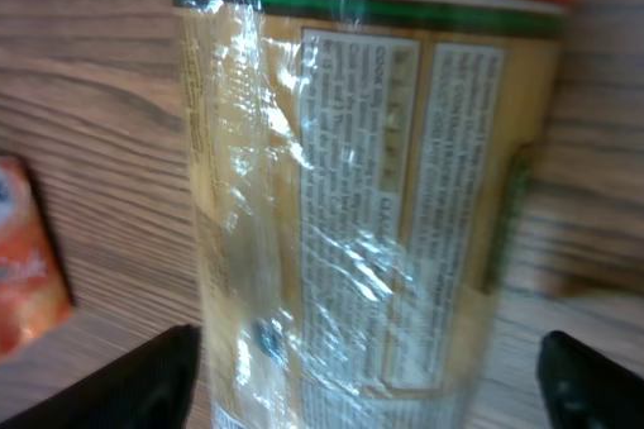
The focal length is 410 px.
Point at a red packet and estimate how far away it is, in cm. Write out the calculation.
Position in the image: (19, 304)
Endpoints: (18, 162), (18, 346)
Size in the image = 346 - 162 = 184 px
Real size ≈ 7.4 cm
Distance = focal length × real size / size in the image = 410 × 7.4 / 184 = 16.5 cm
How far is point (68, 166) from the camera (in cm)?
15.3
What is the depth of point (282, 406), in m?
0.10
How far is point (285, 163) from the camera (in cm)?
7.5
